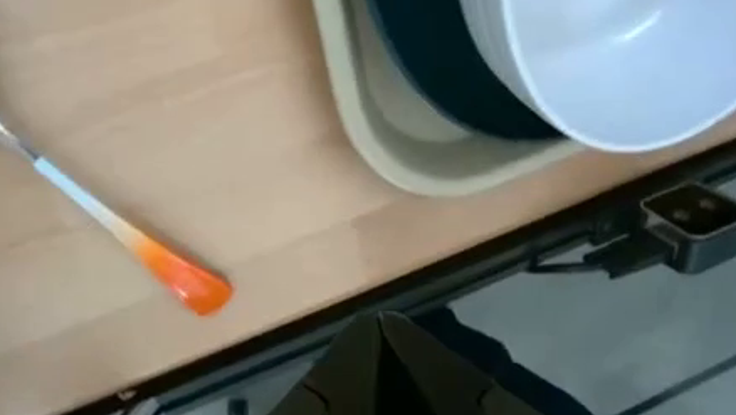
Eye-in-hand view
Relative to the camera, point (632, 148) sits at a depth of 8.9 in.
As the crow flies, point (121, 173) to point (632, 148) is 8.1 in.
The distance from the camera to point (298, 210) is 10.6 in.
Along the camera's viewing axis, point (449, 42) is 9.1 in out.
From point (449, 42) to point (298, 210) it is 4.1 in.
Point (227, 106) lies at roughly 9.1 in from the camera.
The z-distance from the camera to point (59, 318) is 9.1 in.
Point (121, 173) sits 8.7 in from the camera.
